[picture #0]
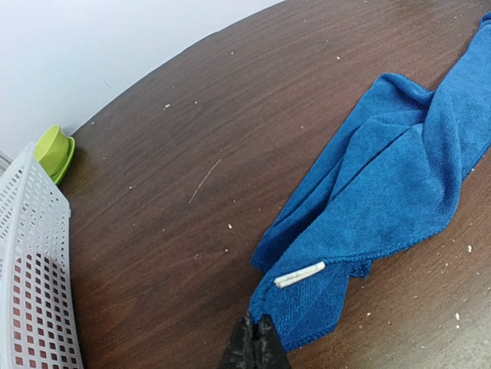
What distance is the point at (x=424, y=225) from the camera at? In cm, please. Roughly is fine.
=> Roughly 16 centimetres.
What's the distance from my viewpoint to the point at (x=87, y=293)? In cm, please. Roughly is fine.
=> 23 centimetres from the camera.
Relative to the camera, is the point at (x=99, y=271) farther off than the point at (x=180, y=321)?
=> yes
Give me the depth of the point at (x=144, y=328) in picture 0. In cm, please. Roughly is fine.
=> The point at (x=144, y=328) in picture 0 sits about 19 centimetres away.
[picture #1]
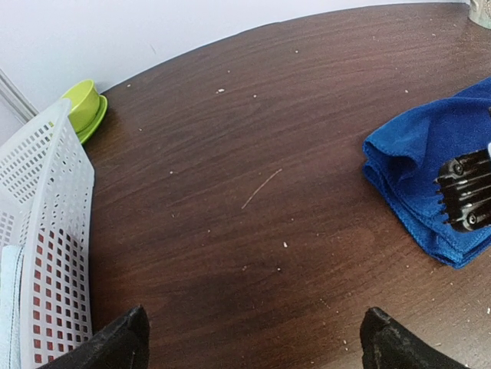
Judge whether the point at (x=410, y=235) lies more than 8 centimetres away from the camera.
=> yes
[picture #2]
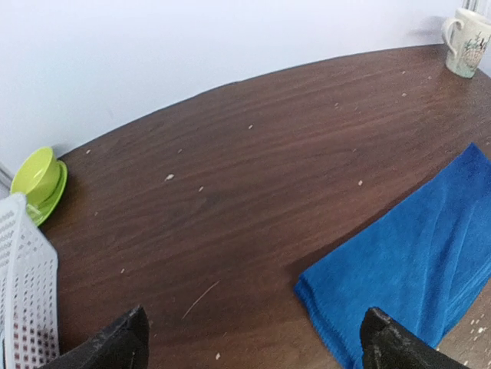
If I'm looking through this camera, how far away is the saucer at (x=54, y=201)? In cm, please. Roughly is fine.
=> The camera is 34 centimetres from the saucer at (x=54, y=201).
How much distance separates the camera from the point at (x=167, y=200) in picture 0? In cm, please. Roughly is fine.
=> The camera is 26 centimetres from the point at (x=167, y=200) in picture 0.
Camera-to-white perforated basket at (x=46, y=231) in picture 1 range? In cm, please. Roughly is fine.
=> 17 centimetres, roughly.
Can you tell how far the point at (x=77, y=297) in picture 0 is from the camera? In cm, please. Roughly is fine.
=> The depth is 24 centimetres.
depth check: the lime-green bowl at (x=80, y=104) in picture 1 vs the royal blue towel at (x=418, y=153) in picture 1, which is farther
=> The lime-green bowl lies farther out.
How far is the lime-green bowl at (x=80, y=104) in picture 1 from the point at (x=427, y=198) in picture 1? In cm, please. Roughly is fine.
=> approx 47 centimetres
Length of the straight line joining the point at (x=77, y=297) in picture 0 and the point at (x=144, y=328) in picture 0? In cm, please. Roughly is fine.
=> It comes to 11 centimetres.
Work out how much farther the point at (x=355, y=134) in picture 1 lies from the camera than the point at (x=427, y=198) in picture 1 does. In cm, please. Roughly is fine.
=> My estimate is 6 centimetres.
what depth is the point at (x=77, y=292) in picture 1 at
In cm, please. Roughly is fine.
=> It's about 19 centimetres away.
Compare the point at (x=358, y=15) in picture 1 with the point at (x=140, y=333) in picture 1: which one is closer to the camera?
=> Going with the point at (x=140, y=333) in picture 1.
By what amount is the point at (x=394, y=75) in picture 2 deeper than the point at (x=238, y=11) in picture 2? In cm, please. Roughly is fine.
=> 6 centimetres, approximately.
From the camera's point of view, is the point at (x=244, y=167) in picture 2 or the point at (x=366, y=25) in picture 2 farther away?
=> The point at (x=366, y=25) in picture 2 is further.
